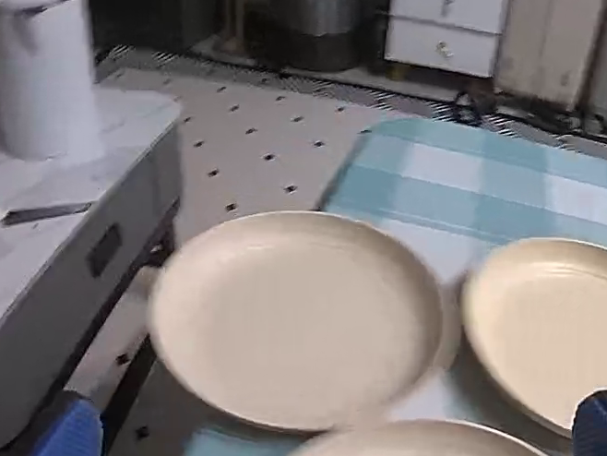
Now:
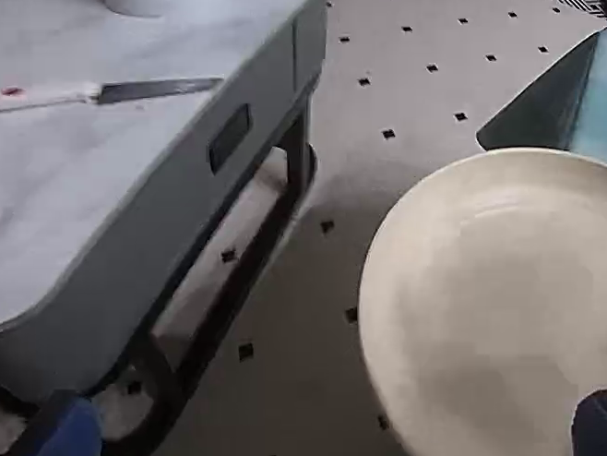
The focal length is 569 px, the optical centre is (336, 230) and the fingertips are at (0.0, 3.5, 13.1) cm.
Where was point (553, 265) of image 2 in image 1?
[291, 282]
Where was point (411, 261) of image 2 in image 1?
[189, 288]
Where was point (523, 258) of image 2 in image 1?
[270, 279]
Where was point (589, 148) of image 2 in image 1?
[334, 210]
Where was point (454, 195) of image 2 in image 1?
[218, 247]
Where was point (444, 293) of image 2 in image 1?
[212, 304]
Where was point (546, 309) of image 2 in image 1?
[282, 306]
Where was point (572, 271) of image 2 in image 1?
[306, 285]
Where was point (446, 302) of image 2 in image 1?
[214, 309]
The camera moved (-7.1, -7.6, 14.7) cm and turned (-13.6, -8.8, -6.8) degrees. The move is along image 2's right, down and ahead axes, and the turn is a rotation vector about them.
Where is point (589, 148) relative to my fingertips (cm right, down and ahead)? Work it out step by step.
Match in image 1: (334, 210)
Lens distortion: too large to triangulate
Depth ≈ 31.9 cm
Right of the camera ≈ 15.3 cm
Down from the camera ≈ -5.0 cm
From the fingertips = (right, down, depth) - fingertips = (15.3, -5.0, 31.9) - (0.0, 3.5, 13.1) = (15.3, -8.5, 18.8) cm
Between the fingers? no
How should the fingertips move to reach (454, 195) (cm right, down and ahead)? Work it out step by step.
Match in image 1: (218, 247)
Lens distortion: small
With the camera's turn undone = (218, 247) rotated by (13.6, 8.8, 6.8) degrees = (312, 102)
Shift in x = 312 - 454 = -142 px
Pixels from centre = 312 - 336 = -24 px
Depth = (focal length * move right - pixels from centre * move ahead) / shift = (569 * (-7.1) - (-24) * 14.7) / (-142) = (-4039.9 - (-352.8)) / (-142) = -3687.1 / (-142) = 26.0 cm
Right of the camera = (x - centre x) * depth / focal length = (454 - 336) * 26.0 / 569 = 5.4 cm
Down from the camera = (y - centre y) * depth / focal length = (195 - 230) * 26.0 / 569 = -1.6 cm
From the fingertips = (right, down, depth) - fingertips = (5.4, -1.6, 26.0) - (0.0, 3.5, 13.1) = (5.4, -5.1, 12.9) cm
Between the fingers? no
